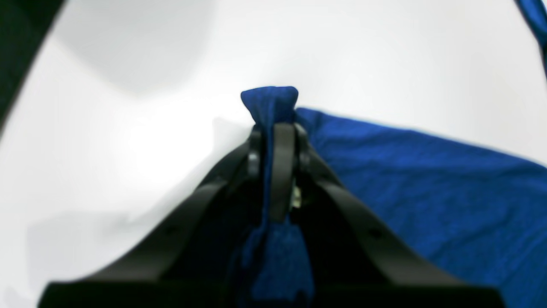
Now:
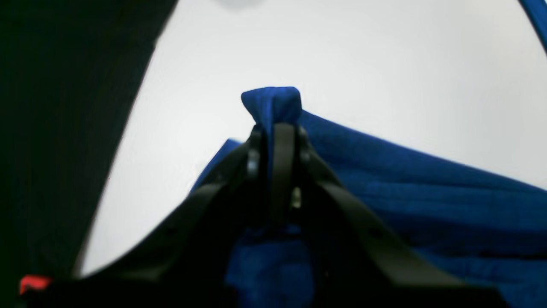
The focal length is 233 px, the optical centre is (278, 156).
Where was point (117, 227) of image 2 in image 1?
out of view
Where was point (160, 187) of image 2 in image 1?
out of view
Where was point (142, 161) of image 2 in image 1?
out of view
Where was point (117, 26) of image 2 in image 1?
out of view
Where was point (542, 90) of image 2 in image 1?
out of view
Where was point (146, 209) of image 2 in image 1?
out of view
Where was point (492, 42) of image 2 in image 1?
[502, 145]
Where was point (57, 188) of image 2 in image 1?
out of view
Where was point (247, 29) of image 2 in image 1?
[149, 140]
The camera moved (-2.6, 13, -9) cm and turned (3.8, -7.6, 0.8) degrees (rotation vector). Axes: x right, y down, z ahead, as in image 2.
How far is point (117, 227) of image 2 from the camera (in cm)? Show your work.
In image 1: out of view, so can't triangulate
Depth by eye: about 17.8 cm
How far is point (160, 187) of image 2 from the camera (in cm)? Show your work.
In image 1: out of view, so can't triangulate
Depth by eye: about 18.8 cm
